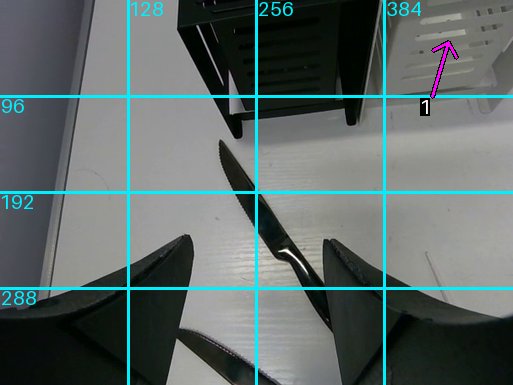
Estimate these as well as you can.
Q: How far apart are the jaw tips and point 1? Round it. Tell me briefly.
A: Around 0.18 m, I'd say.
